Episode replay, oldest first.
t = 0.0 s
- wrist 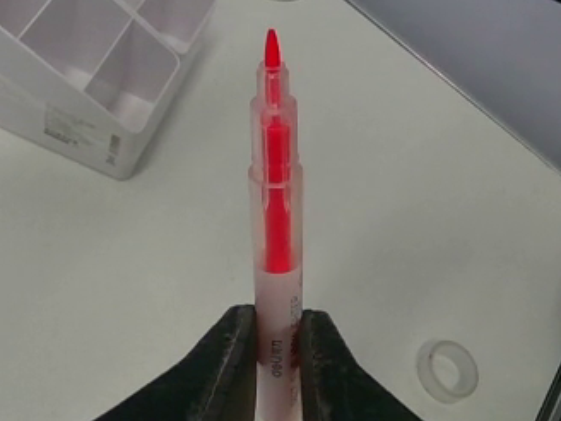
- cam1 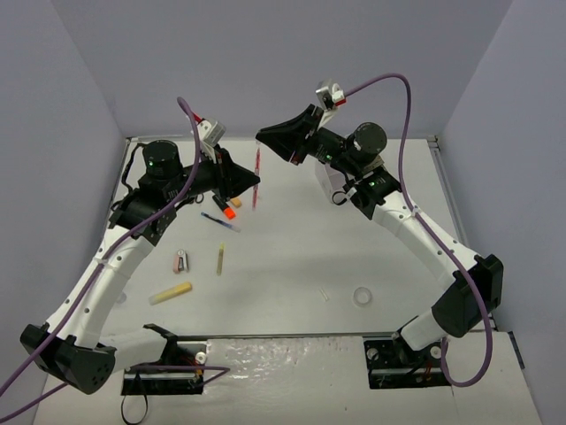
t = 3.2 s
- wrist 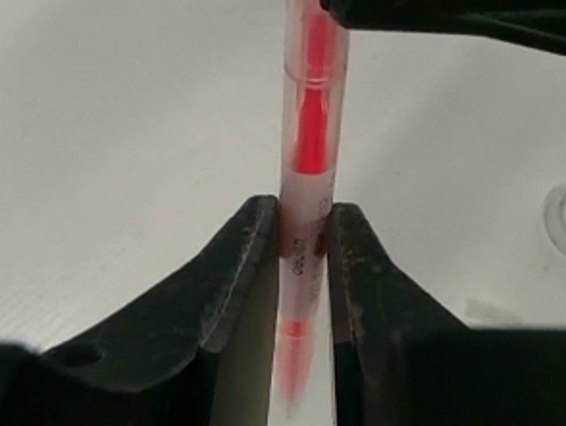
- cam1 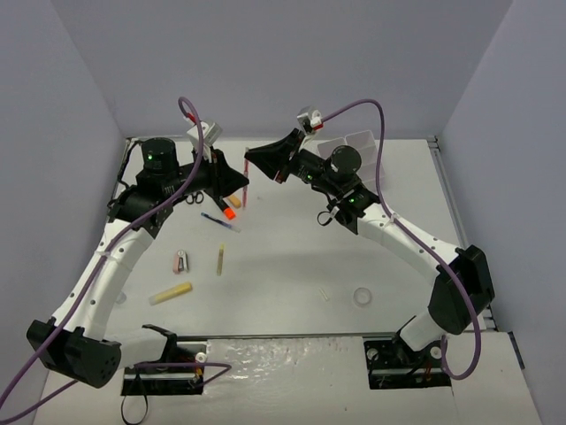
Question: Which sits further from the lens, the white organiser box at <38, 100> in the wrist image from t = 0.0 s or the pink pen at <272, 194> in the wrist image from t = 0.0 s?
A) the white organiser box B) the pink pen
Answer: A) the white organiser box

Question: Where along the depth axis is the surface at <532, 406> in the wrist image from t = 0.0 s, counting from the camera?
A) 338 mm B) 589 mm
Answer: B) 589 mm

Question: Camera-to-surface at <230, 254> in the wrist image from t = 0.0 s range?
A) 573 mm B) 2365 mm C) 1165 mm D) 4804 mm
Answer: A) 573 mm

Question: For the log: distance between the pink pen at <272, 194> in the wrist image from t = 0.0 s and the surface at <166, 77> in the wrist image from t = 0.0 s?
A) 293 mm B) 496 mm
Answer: B) 496 mm

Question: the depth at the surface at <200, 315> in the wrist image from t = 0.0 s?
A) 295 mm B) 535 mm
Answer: B) 535 mm

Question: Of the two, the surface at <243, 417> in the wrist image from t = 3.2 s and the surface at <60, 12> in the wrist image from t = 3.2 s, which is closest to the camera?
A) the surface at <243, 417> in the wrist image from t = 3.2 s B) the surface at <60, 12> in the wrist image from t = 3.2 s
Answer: A) the surface at <243, 417> in the wrist image from t = 3.2 s

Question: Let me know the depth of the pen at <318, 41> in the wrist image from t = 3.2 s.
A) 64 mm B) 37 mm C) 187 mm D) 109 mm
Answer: D) 109 mm

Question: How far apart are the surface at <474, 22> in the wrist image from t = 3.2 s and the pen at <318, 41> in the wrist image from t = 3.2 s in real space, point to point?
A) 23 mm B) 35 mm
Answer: A) 23 mm

